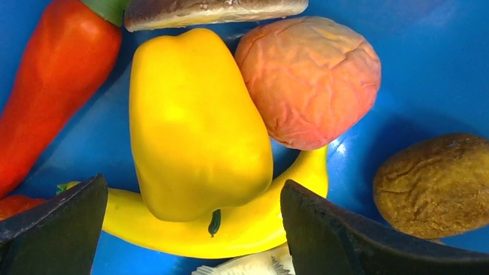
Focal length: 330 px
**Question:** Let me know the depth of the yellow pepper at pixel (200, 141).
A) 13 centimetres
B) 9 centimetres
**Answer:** A

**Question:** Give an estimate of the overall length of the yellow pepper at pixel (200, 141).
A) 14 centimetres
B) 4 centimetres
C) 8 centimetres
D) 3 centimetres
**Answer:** C

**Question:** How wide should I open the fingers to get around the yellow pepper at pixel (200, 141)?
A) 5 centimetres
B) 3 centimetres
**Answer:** A

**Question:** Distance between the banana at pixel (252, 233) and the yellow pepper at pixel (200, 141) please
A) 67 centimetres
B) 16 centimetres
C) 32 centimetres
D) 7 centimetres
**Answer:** D

